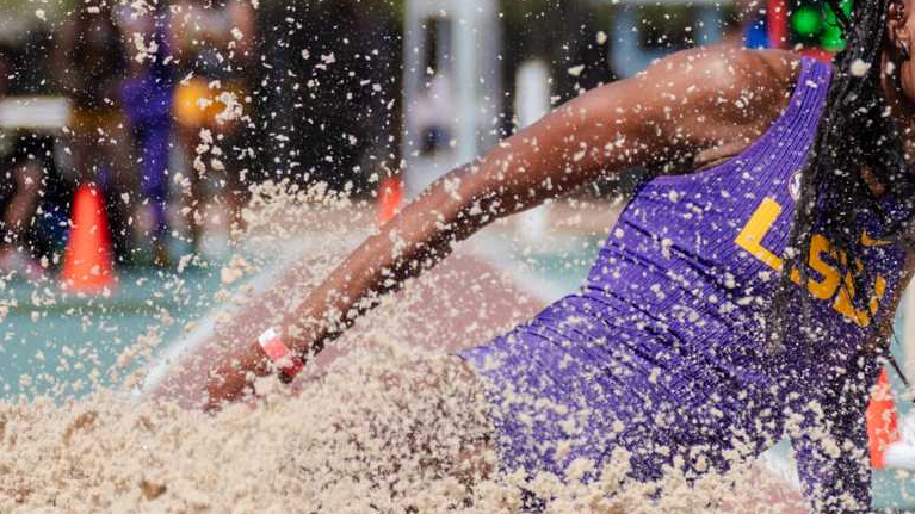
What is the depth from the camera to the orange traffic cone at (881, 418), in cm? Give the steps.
Edge pixels: (881, 368), (877, 468)
Real size across the line of sight ~ 30.5 cm
Size in pixels = sqrt((881 - 877)**2 + (468 - 368)**2) = 100 px
Focal length ~ 3190 px
Distance from the camera = focal length * real size / size in pixels = 3190 * 30.5 / 100 = 973.0 cm
